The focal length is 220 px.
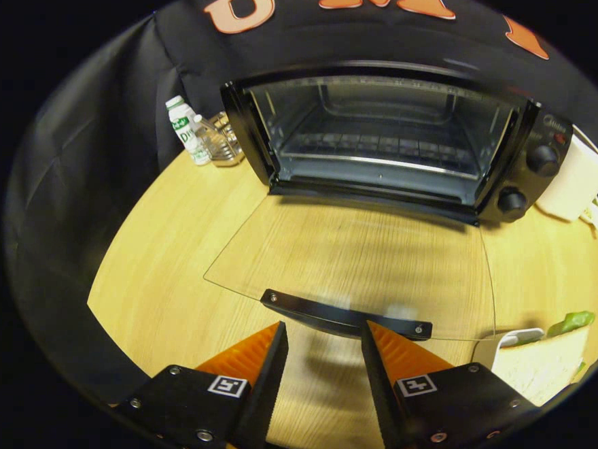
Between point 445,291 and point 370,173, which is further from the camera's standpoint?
point 370,173

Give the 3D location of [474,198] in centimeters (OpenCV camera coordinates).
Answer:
(18.7, -3.5, 18.5)

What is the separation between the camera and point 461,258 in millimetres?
191

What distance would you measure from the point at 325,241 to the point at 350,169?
11.2 cm

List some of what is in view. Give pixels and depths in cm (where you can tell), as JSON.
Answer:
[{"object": "light wooden table", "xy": [168, 254], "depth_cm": 29.8}, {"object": "white appliance", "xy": [575, 176]}, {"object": "black toaster oven", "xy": [385, 145]}, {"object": "clear glass jar", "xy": [219, 142]}, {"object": "green label", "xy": [185, 128], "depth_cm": 32.6}, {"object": "white plate", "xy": [518, 339]}]

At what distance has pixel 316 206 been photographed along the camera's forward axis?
0.880 feet

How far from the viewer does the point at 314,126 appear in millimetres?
326

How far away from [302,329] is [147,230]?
340mm

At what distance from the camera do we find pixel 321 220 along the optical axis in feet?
0.843

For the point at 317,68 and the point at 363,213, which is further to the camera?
the point at 363,213

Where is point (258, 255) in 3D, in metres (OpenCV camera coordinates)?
(-0.048, 0.041, 0.255)

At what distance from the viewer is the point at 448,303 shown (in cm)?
17.3

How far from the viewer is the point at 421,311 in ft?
0.581

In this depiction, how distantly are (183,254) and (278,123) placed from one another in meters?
0.237

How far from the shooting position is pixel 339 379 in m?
0.156

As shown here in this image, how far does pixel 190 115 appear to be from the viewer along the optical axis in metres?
0.320

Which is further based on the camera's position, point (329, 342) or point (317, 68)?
point (329, 342)

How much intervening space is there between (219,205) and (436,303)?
0.314m
